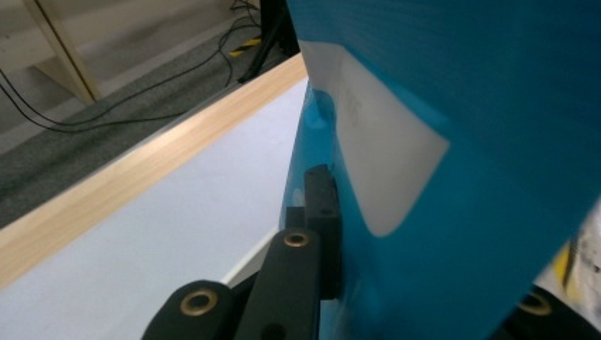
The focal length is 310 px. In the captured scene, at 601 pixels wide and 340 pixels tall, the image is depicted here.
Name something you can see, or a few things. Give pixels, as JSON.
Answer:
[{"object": "pouch", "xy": [454, 176]}]

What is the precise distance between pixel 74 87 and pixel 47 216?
1236mm

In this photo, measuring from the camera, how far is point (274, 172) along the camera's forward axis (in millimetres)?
362

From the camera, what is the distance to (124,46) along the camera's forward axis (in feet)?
5.140

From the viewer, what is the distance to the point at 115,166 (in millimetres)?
369

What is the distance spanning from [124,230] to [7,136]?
4.206 feet

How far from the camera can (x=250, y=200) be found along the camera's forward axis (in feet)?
1.104

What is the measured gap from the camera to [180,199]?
0.330 metres

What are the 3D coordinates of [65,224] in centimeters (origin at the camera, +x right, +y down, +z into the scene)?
(-24.4, 5.6, 31.6)

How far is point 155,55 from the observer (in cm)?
155.6

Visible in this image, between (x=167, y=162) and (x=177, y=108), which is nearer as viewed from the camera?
(x=167, y=162)

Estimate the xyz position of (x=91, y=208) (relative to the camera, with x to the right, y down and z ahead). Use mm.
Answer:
(-225, 42, 328)

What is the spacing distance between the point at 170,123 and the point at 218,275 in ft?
3.742

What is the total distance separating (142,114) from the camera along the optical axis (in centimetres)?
130.6

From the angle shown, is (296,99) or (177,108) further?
(177,108)

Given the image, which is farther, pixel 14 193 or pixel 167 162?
pixel 14 193

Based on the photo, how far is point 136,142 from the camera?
1.211 m

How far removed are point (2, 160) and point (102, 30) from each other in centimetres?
61.0
